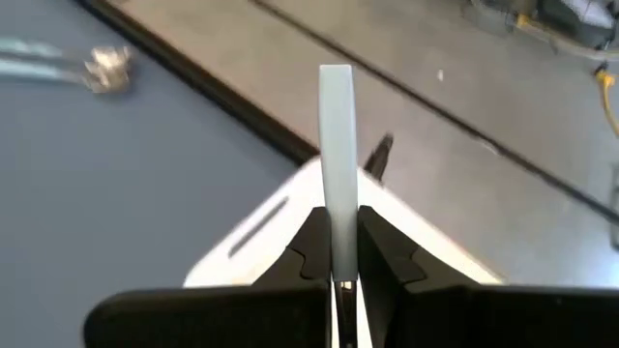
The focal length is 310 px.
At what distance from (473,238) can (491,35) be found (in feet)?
5.226

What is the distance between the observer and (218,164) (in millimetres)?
294

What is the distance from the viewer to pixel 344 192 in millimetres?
110

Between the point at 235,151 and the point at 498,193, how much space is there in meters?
1.481

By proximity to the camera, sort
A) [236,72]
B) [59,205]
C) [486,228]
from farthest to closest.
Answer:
1. [236,72]
2. [486,228]
3. [59,205]

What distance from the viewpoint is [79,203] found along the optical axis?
0.832ft

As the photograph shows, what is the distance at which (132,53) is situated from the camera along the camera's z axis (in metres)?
0.346

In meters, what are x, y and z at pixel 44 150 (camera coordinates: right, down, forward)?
(-0.229, -0.020, 0.271)

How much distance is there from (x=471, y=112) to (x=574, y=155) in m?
0.591

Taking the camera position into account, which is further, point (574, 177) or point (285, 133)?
point (574, 177)

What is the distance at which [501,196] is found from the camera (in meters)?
1.433

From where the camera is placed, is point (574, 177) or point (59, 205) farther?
point (574, 177)

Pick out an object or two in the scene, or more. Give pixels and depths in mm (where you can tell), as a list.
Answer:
- pale blue handle (338, 145): 115 mm
- white bin (291, 227)

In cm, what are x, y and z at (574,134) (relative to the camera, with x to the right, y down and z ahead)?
(149.8, -21.5, 175.8)

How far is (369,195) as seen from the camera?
0.213 meters

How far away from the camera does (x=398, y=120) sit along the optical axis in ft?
5.158

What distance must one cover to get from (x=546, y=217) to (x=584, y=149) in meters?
0.610

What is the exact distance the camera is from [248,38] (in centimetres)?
169.3
